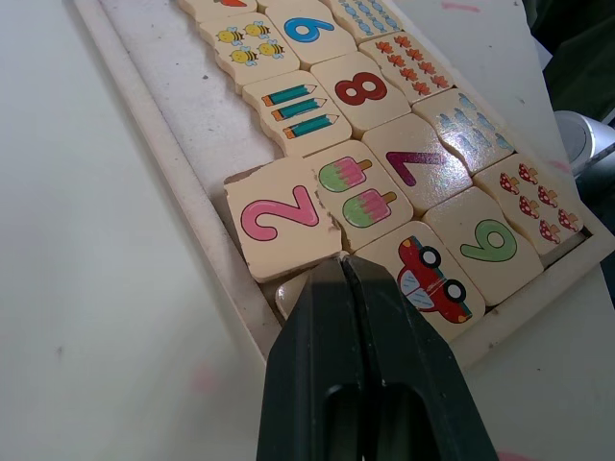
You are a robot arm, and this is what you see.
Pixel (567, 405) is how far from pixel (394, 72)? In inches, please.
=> 5.1in
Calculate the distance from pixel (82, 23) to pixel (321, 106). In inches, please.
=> 3.8in
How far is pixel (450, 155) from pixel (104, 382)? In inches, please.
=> 5.1in
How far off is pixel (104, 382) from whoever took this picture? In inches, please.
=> 3.7in
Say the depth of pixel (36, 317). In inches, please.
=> 3.8in
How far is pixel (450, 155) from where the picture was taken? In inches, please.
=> 5.4in
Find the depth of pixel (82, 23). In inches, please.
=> 5.6in
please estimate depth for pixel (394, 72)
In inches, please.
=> 6.0in
